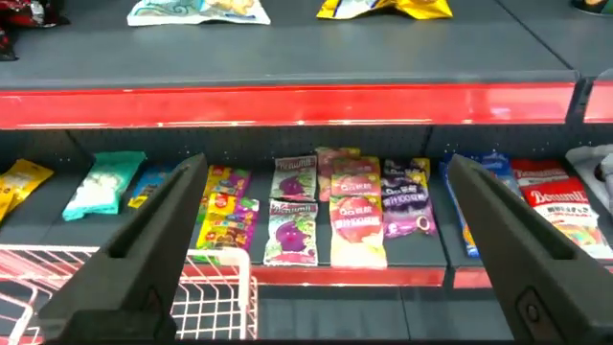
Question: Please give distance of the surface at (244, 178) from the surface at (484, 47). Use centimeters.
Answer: approximately 56.7 cm

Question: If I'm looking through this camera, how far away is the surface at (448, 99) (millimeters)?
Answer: approximately 306 mm

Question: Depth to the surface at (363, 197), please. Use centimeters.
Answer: approximately 70.1 cm

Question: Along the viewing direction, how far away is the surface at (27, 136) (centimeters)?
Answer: approximately 81.7 cm

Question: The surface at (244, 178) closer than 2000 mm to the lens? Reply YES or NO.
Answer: YES

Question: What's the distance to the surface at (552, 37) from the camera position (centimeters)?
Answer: approximately 37.3 cm

